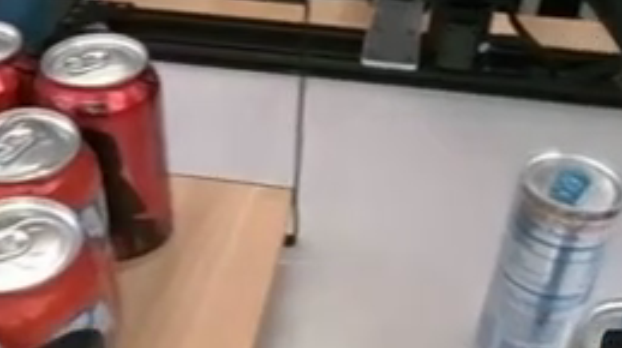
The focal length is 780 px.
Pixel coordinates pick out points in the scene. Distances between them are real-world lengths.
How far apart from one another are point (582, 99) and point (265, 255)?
1.232ft

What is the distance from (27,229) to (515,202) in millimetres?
239

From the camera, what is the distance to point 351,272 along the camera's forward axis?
520mm

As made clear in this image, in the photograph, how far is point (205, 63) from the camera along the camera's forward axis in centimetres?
73.4

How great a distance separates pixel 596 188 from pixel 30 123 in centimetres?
27.1

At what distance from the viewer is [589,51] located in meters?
0.75

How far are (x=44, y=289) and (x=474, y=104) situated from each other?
0.49 m

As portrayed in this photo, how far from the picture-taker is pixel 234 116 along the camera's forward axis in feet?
2.18

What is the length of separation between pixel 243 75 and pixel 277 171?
5.82 inches

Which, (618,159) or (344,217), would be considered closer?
(344,217)

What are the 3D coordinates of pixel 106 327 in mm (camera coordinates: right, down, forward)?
(-83, 63, 309)

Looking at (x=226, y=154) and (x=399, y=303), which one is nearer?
(x=399, y=303)

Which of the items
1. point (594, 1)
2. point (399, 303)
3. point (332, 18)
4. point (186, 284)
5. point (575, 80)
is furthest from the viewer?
point (332, 18)

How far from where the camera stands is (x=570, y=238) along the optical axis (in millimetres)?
383

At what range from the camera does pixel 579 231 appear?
379mm

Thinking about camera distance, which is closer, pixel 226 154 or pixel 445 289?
pixel 445 289

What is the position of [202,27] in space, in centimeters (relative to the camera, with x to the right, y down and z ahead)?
(-10.7, -14.3, 77.2)

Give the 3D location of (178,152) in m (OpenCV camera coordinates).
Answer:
(-0.106, -0.017, 0.619)

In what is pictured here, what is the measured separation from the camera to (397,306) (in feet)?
1.63

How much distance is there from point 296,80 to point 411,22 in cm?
14.2

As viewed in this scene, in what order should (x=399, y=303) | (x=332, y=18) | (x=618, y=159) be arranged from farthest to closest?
(x=332, y=18)
(x=618, y=159)
(x=399, y=303)

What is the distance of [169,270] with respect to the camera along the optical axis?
44.9 cm

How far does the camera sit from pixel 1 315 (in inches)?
10.53
